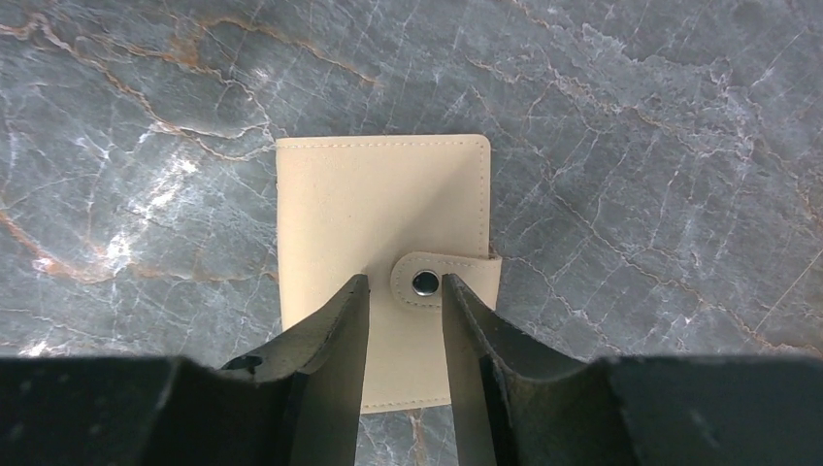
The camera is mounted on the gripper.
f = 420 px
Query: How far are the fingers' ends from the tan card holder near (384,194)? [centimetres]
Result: around 3.3 centimeters
